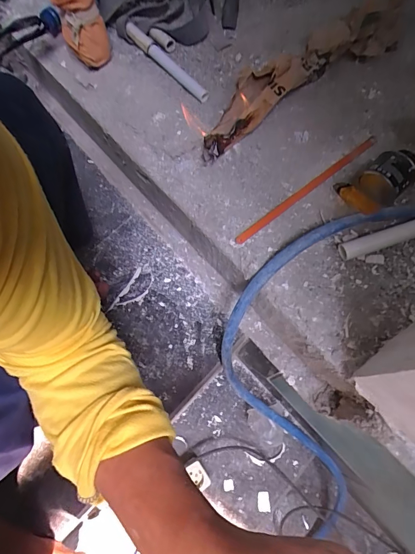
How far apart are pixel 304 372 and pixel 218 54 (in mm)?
605

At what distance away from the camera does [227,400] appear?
30.69 inches

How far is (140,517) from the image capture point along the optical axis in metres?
0.23

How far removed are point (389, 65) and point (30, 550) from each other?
100.9 centimetres

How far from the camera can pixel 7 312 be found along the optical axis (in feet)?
0.80

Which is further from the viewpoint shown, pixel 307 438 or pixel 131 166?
pixel 307 438

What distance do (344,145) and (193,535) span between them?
0.57 m

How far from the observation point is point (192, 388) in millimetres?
600

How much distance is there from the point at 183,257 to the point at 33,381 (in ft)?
1.31

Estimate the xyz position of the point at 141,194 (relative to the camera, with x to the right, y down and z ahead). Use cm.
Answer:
(-13.6, -16.9, 71.2)

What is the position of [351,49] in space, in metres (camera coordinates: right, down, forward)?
(0.265, -0.417, 0.639)

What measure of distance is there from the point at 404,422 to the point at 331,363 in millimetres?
110

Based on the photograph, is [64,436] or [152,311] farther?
[152,311]

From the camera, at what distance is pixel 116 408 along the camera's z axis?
27.3cm

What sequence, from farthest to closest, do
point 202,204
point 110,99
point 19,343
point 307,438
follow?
point 307,438 > point 110,99 > point 202,204 > point 19,343

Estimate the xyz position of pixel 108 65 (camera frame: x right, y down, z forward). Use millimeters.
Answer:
(-178, -381, 628)

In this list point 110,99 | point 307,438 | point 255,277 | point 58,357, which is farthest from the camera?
point 307,438

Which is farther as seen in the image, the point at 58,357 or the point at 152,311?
the point at 152,311

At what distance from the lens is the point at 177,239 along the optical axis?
2.241 feet

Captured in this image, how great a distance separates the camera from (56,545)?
0.52 metres

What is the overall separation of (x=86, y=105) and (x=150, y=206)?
0.21m

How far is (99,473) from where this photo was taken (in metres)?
0.26

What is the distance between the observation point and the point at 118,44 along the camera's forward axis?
66.5cm
